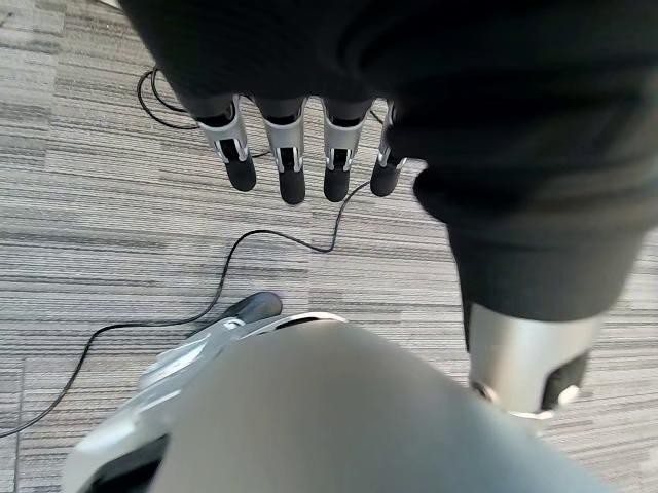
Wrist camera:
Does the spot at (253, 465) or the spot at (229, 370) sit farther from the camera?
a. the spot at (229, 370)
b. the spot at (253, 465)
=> a
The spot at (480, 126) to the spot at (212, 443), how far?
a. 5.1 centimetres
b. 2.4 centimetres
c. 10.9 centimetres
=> c
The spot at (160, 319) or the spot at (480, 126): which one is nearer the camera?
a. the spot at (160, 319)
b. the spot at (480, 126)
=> b
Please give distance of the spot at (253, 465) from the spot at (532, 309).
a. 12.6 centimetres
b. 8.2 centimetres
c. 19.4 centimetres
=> b
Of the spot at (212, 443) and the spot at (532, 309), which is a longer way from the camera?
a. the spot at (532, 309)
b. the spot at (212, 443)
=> b
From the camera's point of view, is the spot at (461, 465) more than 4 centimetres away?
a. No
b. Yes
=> b
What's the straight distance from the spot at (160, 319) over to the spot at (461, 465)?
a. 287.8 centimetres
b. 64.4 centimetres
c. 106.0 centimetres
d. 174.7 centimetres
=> b
